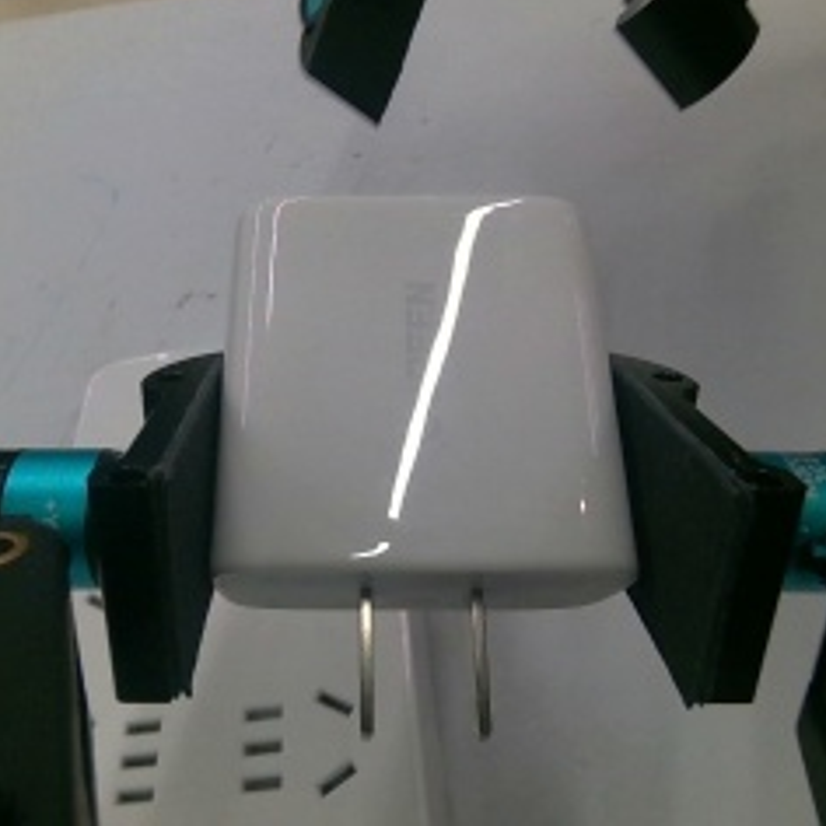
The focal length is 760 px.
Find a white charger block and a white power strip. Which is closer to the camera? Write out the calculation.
White charger block: pixel (421, 484), depth ≈ 8.7 cm
White power strip: pixel (253, 754), depth ≈ 14.5 cm
Depths: 8.7 < 14.5
Closer to the camera: white charger block
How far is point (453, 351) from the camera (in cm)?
9.2
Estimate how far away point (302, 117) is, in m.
0.346
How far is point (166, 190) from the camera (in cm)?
33.3
